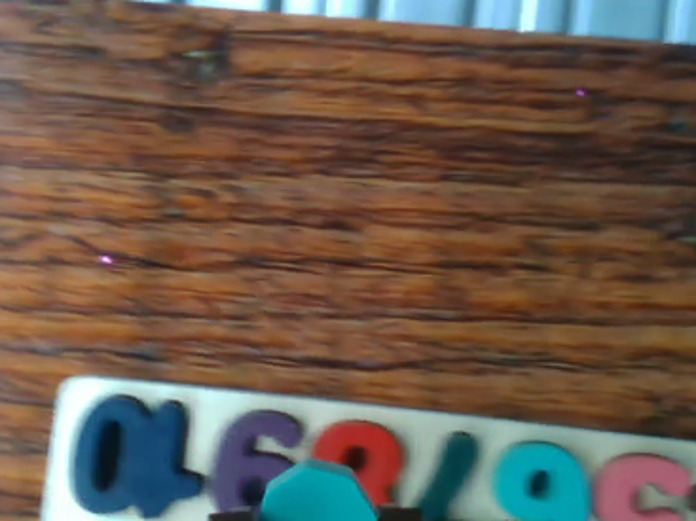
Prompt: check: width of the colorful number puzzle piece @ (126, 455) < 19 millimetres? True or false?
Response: False

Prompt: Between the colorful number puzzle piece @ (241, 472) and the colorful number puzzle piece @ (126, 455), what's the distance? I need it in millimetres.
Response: 46 millimetres

